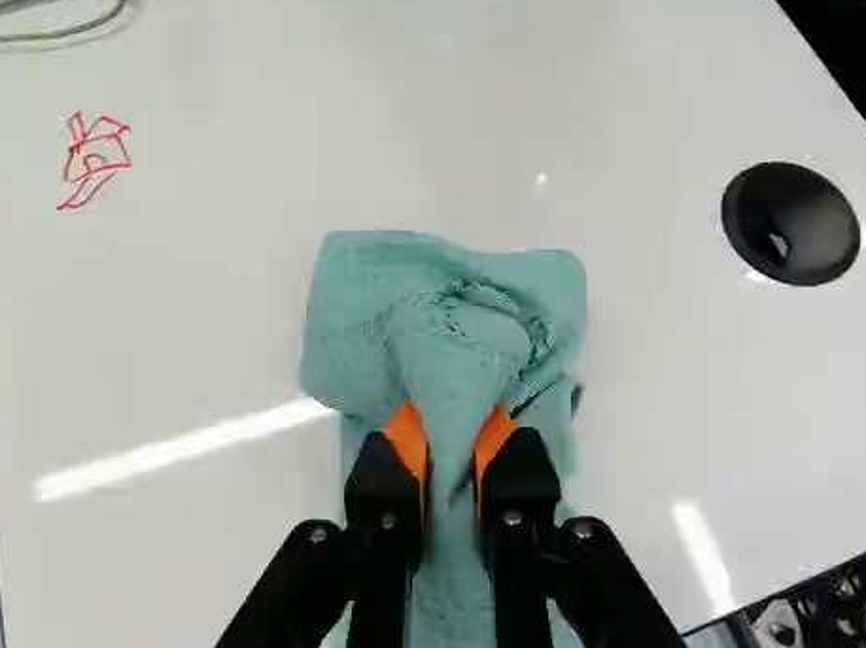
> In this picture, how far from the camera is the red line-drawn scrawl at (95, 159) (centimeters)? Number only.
29.8
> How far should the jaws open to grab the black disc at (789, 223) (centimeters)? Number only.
9.1
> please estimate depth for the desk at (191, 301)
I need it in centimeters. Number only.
26.9
